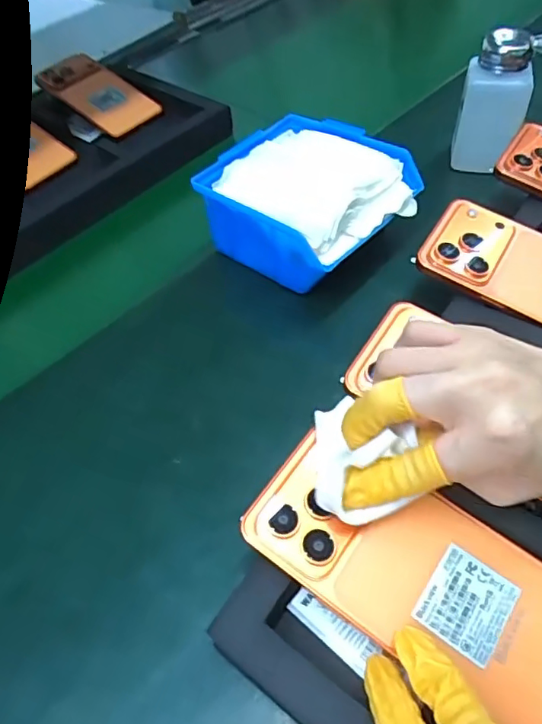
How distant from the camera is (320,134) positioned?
42.5 cm

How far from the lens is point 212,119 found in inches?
21.82

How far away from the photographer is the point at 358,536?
25.4 centimetres

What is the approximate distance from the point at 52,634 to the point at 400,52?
58.74 inches

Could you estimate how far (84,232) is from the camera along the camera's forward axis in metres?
0.511

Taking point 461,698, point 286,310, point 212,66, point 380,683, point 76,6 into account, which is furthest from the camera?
point 212,66

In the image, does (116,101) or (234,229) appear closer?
(234,229)

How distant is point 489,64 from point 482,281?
0.196 m

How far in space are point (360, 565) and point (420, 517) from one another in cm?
3.8

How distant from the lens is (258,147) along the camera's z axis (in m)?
0.416

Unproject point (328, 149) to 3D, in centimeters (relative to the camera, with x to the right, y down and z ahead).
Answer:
(4.5, -16.7, 42.2)

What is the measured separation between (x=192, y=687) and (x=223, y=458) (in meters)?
0.121

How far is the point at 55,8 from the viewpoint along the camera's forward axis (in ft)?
2.716

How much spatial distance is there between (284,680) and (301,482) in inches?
3.36

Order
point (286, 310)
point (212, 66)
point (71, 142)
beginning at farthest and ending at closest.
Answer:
1. point (212, 66)
2. point (71, 142)
3. point (286, 310)

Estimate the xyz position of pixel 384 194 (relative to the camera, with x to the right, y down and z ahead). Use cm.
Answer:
(8.4, -12.3, 39.5)

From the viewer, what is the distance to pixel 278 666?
0.232 metres

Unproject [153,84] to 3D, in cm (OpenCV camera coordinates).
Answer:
(-13.4, -31.5, 61.0)

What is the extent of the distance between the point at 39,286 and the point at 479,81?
16.17 inches

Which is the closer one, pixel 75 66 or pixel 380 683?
pixel 380 683

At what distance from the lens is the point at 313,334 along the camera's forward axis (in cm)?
38.5

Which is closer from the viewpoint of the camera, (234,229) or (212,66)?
(234,229)

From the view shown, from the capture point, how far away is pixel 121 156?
53.3cm
